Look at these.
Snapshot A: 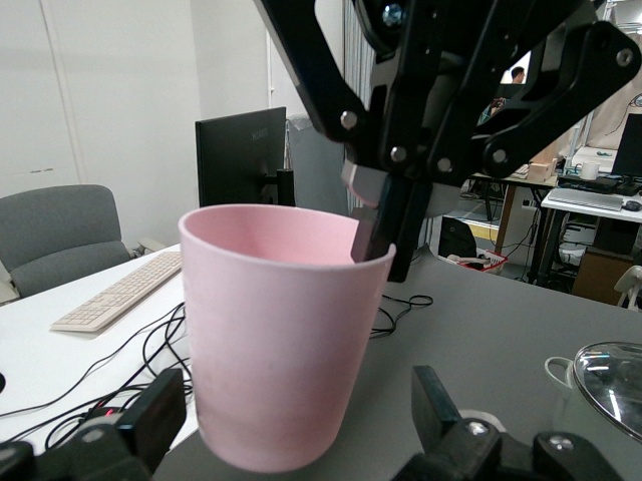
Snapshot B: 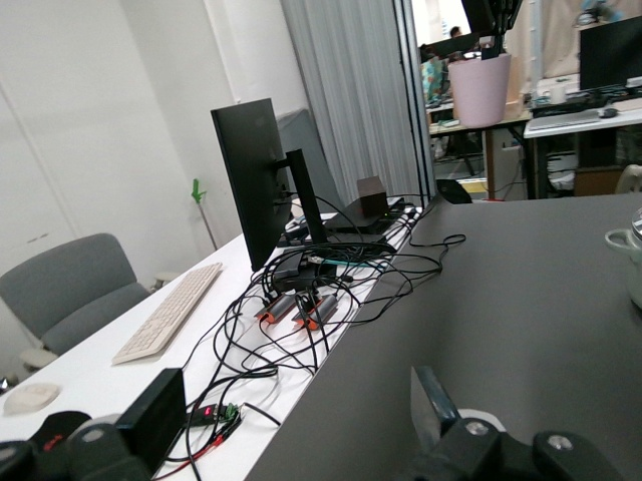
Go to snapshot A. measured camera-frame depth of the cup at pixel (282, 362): 15.1 cm
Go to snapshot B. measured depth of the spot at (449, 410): 11.7 cm
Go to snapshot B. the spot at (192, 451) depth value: 59.0 cm
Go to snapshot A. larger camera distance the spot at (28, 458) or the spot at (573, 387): The spot at (573, 387)
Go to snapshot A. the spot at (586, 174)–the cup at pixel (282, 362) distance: 264.5 cm
